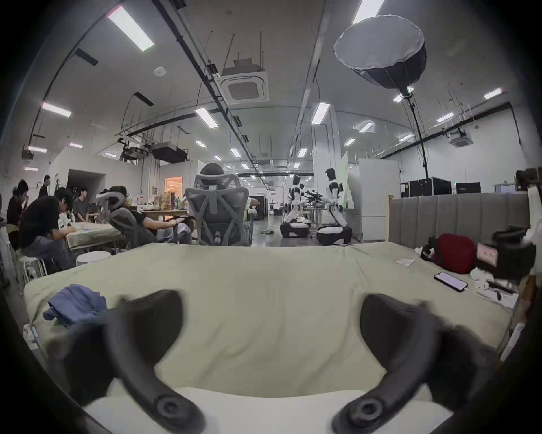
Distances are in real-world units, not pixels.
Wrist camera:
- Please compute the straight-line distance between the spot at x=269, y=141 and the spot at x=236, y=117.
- 213.5 cm
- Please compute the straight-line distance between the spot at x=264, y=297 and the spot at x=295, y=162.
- 757.5 cm
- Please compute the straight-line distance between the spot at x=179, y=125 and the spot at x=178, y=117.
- 187.8 cm
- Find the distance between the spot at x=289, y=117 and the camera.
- 576.8 cm
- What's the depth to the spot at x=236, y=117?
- 583.6 cm
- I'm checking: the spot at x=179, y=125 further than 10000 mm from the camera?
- no
